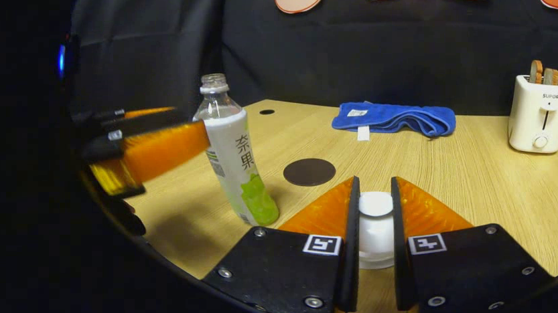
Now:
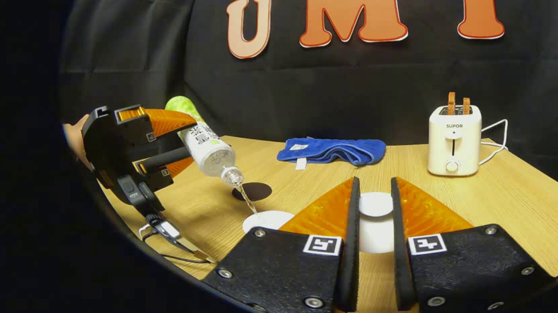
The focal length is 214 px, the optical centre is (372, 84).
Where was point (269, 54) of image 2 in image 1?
[325, 8]
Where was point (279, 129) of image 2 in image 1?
[332, 91]
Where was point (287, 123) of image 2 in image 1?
[342, 84]
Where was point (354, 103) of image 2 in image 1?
[425, 66]
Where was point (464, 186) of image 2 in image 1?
[548, 165]
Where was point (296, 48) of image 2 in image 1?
[359, 1]
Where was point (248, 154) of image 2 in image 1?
[295, 122]
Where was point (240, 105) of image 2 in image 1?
[286, 65]
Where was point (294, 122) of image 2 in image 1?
[351, 83]
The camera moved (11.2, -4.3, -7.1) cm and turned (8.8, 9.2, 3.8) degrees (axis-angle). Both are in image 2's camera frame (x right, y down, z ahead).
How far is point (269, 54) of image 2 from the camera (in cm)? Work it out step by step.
Same point in image 1: (325, 8)
Lens distortion: too large to triangulate
Depth ≈ 72.6 cm
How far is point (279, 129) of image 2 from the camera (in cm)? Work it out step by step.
Same point in image 1: (332, 91)
Lens distortion: too large to triangulate
Depth ≈ 74.7 cm
